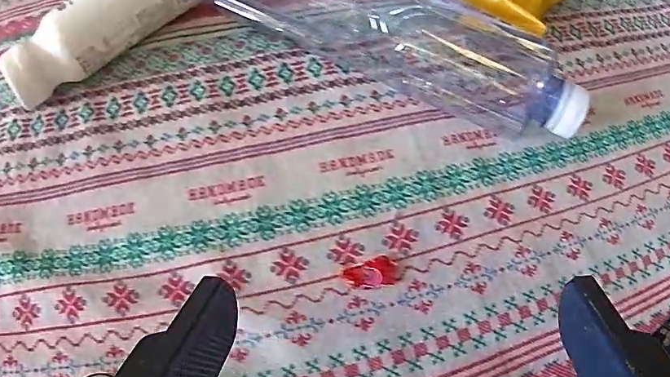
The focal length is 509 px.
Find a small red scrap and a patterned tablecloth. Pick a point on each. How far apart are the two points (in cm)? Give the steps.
Small red scrap: at (369, 271), depth: about 24.5 cm
Patterned tablecloth: at (270, 173), depth: about 26.6 cm
Offset in the image plane: about 7.2 cm
Depth offset = 26.6 - 24.5 = 2.1 cm
Distance = sqrt(offset in the image plane^2 + depth offset^2) = sqrt(7.2^2 + 2.1^2) = 7.5 cm
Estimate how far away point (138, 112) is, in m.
0.271
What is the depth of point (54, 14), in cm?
24.1
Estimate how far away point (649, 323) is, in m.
0.255
